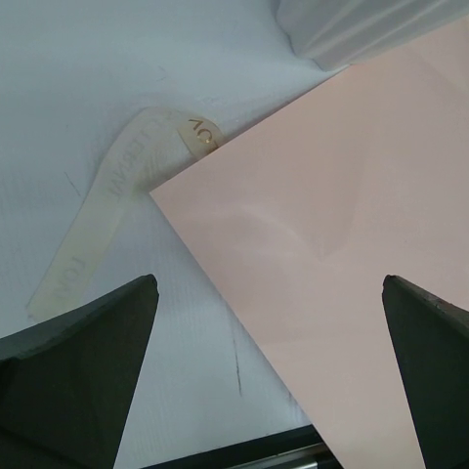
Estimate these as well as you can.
### Would a 6.9 cm advance of the TCP along its approach vector fall short of the cream ribbon near [148, 150]?
yes

### What side-to-side motion aligns the claw with the cream ribbon near [148, 150], in centimetres?
left by 7.8 cm

